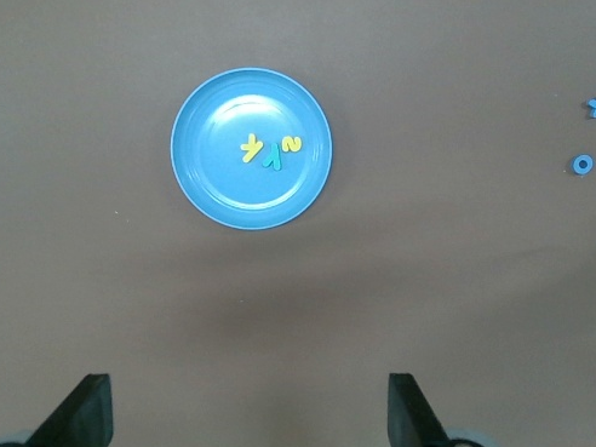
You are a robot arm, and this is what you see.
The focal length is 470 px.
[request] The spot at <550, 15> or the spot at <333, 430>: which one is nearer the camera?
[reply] Of the spot at <550, 15> and the spot at <333, 430>, the lower depth value goes to the spot at <550, 15>.
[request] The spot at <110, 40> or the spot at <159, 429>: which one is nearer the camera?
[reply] Of the spot at <110, 40> and the spot at <159, 429>, the lower depth value goes to the spot at <110, 40>.
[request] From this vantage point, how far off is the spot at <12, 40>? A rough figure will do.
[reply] In this image, the depth of the spot at <12, 40> is roughly 0.55 metres.
